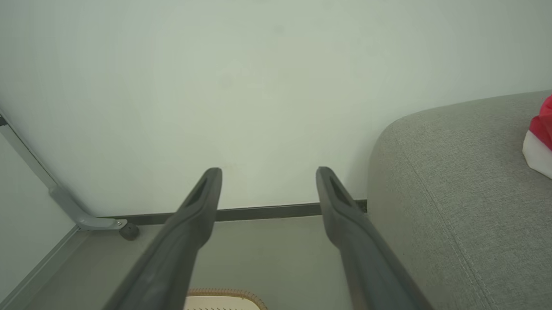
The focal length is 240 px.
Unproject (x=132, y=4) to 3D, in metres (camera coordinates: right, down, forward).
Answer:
(-0.277, -0.292, 0.468)

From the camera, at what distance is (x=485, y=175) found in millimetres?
253

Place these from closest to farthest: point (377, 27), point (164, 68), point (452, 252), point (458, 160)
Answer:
1. point (452, 252)
2. point (458, 160)
3. point (377, 27)
4. point (164, 68)

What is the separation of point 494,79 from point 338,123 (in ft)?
0.961

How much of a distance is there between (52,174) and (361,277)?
1062 millimetres

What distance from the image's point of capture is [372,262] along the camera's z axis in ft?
0.208

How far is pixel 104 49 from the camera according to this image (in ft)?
1.736

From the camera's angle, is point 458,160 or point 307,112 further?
point 307,112

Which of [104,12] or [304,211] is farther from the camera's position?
[304,211]

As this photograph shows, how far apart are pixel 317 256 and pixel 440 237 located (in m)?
0.396

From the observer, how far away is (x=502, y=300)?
16.7 centimetres

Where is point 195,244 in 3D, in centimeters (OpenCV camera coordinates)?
(-2.8, 3.1, 8.1)

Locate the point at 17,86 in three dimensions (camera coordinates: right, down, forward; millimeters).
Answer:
(-686, -184, 618)

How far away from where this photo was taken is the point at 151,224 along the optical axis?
0.840 meters

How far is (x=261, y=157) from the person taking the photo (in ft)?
2.042

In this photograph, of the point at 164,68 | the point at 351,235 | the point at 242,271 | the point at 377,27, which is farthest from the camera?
the point at 242,271

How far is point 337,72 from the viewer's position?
1.566 ft

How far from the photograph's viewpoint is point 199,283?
0.605m

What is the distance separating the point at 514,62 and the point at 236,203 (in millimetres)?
706

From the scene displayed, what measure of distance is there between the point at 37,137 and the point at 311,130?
0.818 m

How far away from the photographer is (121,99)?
23.28 inches

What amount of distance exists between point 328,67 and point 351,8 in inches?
4.07
